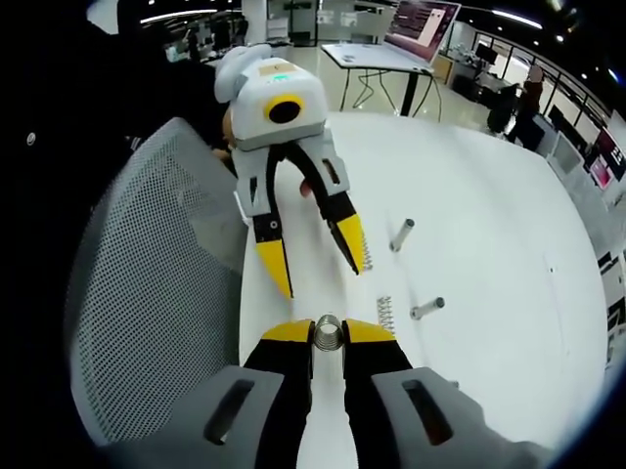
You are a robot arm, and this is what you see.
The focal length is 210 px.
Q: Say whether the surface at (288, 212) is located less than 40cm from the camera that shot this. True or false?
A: True.
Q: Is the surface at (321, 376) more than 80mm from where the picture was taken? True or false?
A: True.
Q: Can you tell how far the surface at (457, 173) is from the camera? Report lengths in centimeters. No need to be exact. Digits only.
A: 35
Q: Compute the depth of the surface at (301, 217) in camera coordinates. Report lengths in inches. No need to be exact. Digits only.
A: 11
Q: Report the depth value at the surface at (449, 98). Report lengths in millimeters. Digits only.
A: 2512
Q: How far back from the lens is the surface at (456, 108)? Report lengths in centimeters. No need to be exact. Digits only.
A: 223
